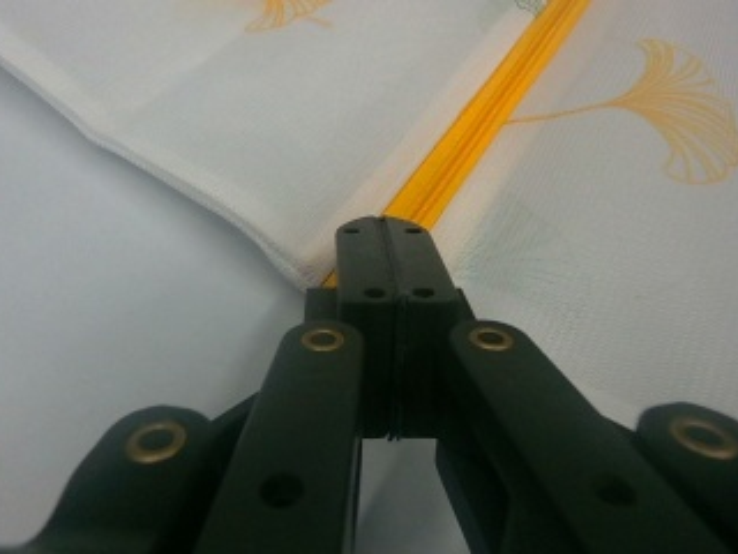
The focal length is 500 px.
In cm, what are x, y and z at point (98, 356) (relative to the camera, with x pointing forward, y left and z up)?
(10.0, 5.6, -1.6)

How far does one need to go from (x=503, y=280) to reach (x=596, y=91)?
0.076 meters

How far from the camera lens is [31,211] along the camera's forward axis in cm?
11.4

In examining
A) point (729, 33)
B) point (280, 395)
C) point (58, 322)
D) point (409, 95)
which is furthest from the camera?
point (729, 33)

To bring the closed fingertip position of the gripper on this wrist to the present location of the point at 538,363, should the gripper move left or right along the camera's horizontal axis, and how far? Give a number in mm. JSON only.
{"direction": "right", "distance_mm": 23}

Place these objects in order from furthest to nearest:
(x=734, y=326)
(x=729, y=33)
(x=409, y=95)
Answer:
(x=729, y=33) > (x=409, y=95) > (x=734, y=326)

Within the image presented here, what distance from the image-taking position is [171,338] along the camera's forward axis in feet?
0.341

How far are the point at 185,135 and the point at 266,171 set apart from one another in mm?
24

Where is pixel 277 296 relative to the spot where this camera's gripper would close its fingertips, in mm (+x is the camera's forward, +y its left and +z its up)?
(3, 20, -9)

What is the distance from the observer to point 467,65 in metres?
0.153

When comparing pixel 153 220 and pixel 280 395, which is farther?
pixel 153 220

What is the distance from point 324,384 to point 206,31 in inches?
4.93

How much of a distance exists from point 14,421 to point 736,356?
0.156 meters

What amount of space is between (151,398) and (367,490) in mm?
46

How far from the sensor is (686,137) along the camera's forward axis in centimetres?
15.0

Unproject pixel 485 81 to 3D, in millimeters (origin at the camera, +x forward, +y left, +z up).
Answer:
(150, -34, 58)

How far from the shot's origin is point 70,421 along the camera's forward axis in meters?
0.093

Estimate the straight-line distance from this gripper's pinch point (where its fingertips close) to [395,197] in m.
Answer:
0.021

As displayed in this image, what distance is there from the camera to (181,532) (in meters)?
0.051

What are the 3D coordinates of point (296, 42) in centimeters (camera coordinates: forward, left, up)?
(14.7, 2.2, 6.9)

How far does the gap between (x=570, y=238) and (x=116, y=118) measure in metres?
0.121

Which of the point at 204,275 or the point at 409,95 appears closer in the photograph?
the point at 204,275

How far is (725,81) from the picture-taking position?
16.3cm

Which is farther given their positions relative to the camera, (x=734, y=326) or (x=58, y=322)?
(x=734, y=326)

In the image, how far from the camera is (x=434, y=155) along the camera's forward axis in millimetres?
135

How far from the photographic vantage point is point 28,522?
84 millimetres

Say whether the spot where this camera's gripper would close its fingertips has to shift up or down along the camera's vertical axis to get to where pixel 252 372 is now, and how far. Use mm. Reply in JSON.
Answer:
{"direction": "down", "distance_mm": 24}
